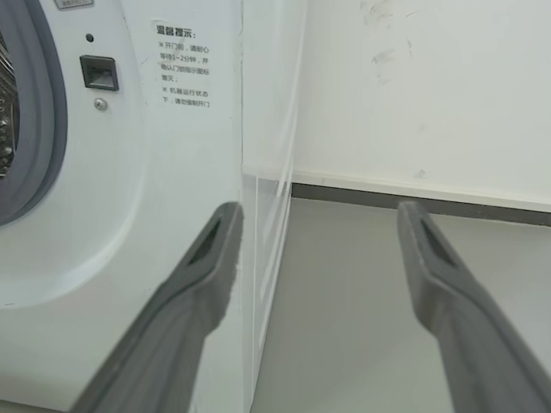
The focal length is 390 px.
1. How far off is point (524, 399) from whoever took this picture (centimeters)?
About 5.8 centimeters.
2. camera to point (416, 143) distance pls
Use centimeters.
87.4 centimeters from the camera.
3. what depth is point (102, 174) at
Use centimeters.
Roughly 32.0 centimeters.
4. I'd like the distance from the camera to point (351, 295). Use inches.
I'd say 29.6 inches.
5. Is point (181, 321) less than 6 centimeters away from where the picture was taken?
Nope
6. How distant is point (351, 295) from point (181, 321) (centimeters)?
70.9 centimeters
